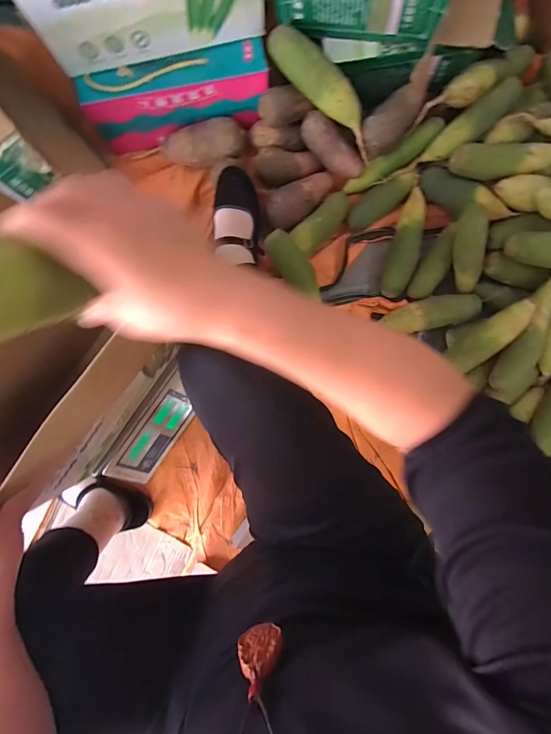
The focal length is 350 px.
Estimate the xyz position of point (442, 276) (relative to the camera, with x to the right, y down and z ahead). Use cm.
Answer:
(33.2, -18.1, 70.0)

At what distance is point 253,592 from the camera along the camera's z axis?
0.36 meters

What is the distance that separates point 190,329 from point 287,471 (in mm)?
227

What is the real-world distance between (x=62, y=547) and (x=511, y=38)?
1147 millimetres

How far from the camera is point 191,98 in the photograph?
25.37 inches

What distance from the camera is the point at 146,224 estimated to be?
19.8cm

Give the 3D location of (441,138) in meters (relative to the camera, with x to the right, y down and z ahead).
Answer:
(0.311, -0.430, 0.662)

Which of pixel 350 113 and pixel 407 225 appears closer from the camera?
pixel 350 113

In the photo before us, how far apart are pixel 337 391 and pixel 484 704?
0.16 meters

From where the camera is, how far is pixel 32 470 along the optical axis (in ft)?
1.30

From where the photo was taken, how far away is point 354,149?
664 millimetres

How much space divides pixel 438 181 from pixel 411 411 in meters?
0.64

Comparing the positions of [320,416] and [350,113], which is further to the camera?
[350,113]

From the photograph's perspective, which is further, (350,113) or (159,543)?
(159,543)

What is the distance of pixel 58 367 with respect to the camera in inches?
21.67

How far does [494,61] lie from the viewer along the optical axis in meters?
0.65

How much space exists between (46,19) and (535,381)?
102.8cm

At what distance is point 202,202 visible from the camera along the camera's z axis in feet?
2.43

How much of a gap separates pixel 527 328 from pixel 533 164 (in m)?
0.28

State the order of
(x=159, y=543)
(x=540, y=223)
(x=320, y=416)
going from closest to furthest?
1. (x=320, y=416)
2. (x=540, y=223)
3. (x=159, y=543)

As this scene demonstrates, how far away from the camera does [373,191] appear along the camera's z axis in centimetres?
71.4

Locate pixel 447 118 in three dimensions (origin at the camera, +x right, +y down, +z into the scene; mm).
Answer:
(322, -467, 662)

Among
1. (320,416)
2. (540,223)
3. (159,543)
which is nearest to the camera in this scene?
(320,416)
